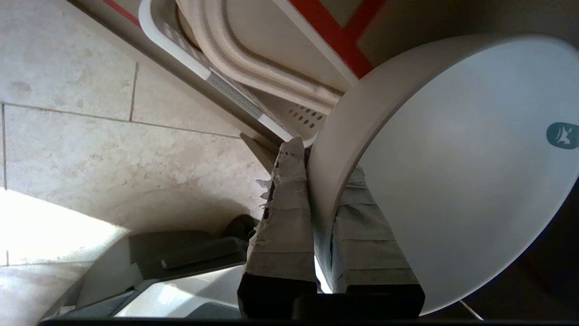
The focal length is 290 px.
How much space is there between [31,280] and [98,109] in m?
0.400

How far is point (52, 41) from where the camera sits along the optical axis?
45.7cm

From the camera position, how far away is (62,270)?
0.623 metres

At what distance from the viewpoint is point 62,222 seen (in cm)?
58.1

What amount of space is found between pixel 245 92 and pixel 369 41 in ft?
0.792

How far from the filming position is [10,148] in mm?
495

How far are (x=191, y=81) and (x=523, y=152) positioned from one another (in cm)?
43.3

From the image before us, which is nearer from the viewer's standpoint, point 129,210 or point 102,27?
point 102,27

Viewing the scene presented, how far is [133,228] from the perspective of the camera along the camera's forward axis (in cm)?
65.1

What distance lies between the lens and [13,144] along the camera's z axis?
494 mm

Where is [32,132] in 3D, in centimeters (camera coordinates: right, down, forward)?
(-44.1, -5.8, 49.8)

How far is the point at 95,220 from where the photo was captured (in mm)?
608

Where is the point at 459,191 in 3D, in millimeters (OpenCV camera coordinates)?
(125, 18, 217)

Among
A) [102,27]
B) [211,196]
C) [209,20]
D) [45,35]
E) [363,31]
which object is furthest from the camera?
[211,196]

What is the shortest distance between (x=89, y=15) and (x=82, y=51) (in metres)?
0.127

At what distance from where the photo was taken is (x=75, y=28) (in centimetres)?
46.2

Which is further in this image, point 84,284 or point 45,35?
point 84,284

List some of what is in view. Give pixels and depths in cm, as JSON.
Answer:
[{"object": "bowl", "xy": [452, 171], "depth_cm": 21.3}]
